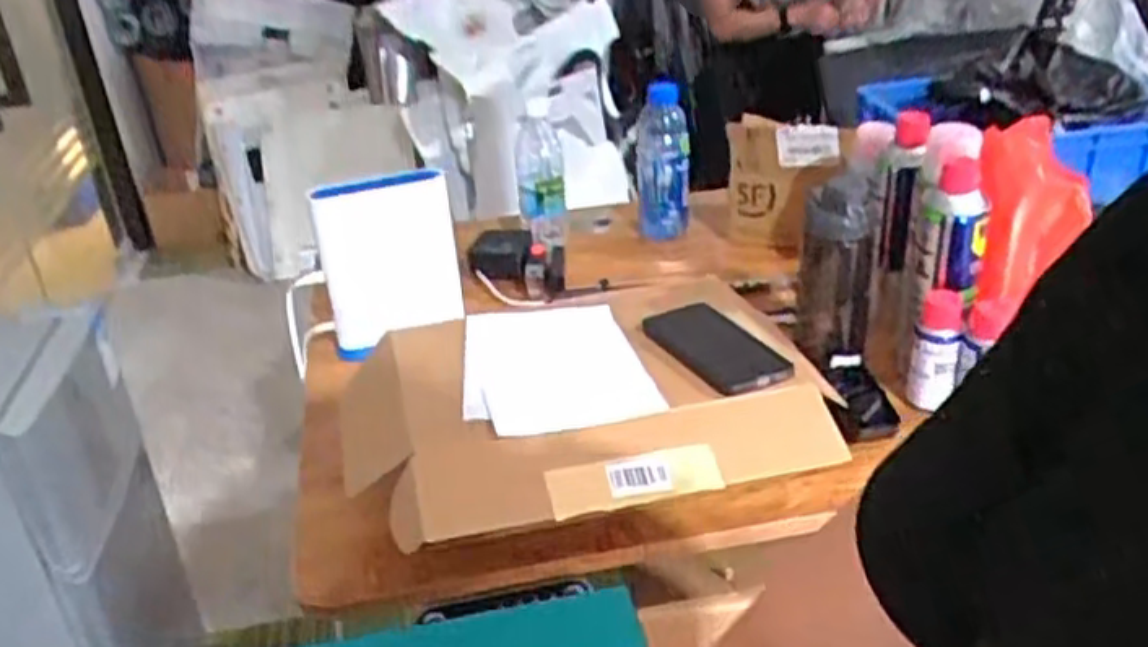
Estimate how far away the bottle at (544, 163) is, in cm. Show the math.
Edge pixels: (539, 96), (549, 249)
True span ≈ 19.6 cm
Span in pixels = √((549 - 539)² + (249 - 96)²) = 153 px
Focal length ≈ 1010 px
Distance = focal length × true span / span in pixels = 1010 × 19.6 / 153 = 129.4 cm
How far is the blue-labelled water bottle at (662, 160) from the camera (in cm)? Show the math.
Edge pixels: (662, 80), (662, 240)
True span ≈ 20.8 cm
Span in pixels = 240 - 80 = 160 px
Distance = focal length × true span / span in pixels = 1010 × 20.8 / 160 = 131.3 cm
